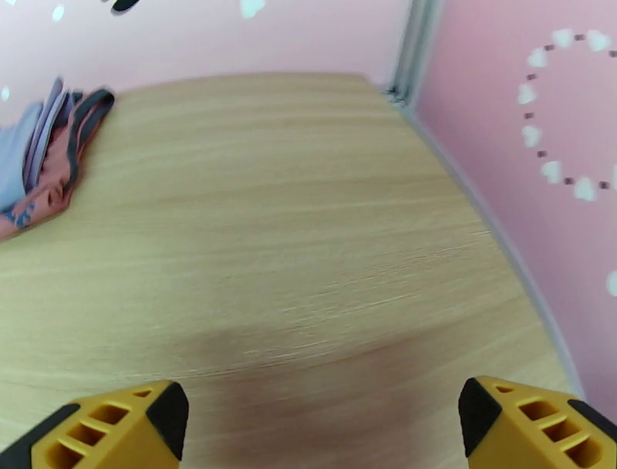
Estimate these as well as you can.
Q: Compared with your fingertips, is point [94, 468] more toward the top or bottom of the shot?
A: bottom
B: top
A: A
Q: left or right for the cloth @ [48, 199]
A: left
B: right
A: A
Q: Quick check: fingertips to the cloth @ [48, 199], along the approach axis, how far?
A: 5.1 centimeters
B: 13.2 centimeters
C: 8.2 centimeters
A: B
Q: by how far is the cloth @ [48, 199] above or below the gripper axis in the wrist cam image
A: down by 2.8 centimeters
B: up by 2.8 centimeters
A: B
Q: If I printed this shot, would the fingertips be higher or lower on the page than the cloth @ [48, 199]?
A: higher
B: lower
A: B
